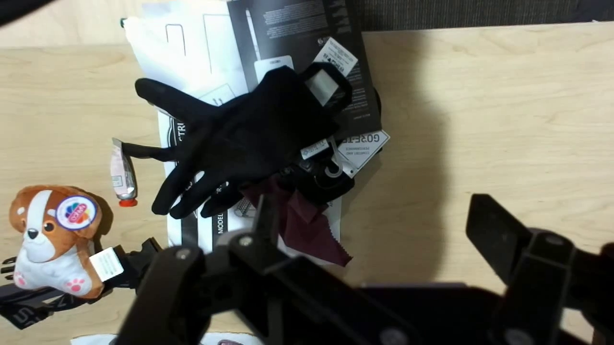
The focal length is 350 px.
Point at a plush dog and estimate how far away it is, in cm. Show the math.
Pixel: (57, 242)
Edges: (55, 185), (56, 288)
Apparent span = sqrt((56 - 55)^2 + (288 - 185)^2) = 103 px
Physical span: about 11.5 cm
Depth = focal length * physical span / apparent span = 350 * 11.5 / 103 = 39.1 cm
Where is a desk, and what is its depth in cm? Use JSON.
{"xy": [503, 120], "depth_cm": 39.2}
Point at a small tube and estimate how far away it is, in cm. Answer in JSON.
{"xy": [123, 172], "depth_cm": 39.8}
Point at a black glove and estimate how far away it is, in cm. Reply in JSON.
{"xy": [249, 129], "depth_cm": 34.6}
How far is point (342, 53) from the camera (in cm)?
32.3
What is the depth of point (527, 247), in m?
0.117
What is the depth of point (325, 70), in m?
0.324
